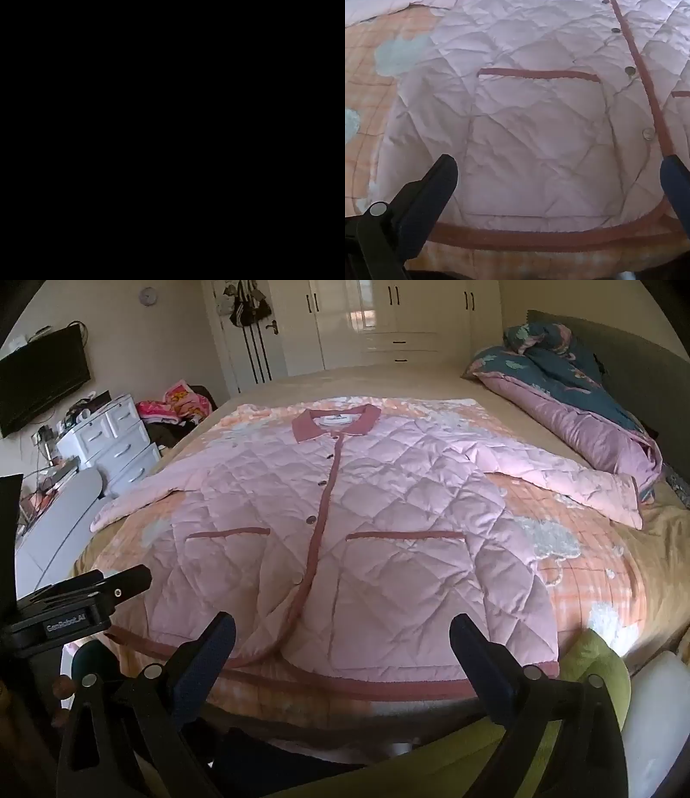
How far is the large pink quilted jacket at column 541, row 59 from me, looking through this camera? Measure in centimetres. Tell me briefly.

Somewhere near 29.6cm.

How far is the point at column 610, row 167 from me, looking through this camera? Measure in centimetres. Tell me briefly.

Somewhere near 23.0cm.

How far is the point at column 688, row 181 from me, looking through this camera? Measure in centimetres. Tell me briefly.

Somewhere near 7.7cm.

